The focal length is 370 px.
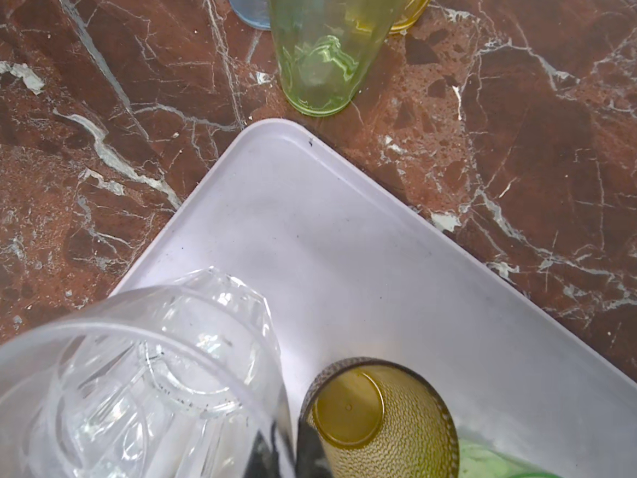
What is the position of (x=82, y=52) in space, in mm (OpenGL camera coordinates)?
(-189, 139, -274)

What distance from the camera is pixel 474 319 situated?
269 mm

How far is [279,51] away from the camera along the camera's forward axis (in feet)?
0.755

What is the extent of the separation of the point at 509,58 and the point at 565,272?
16.1 centimetres

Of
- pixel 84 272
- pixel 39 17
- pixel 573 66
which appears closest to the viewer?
pixel 84 272

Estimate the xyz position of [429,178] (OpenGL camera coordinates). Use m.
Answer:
(0.081, 0.043, -0.286)

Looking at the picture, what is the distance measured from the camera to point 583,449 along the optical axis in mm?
262

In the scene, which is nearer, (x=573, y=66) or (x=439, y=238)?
(x=439, y=238)

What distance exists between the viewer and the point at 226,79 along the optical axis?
283mm

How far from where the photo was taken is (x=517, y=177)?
294mm

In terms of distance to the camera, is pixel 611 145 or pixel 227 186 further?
pixel 611 145

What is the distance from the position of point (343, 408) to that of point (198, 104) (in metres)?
0.231

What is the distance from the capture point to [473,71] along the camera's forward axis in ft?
1.001

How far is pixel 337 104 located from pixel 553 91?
0.176 metres

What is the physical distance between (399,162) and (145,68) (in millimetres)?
210

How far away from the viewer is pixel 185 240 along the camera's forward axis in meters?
0.256

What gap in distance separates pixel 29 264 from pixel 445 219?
30.3 cm

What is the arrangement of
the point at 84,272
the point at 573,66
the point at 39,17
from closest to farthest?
the point at 84,272, the point at 39,17, the point at 573,66

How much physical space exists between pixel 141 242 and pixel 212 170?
0.071m

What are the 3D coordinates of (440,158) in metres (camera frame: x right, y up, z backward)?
(0.090, 0.057, -0.290)

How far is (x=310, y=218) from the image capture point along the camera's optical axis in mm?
268

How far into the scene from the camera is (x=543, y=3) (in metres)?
0.322

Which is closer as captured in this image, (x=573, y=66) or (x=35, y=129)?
(x=35, y=129)
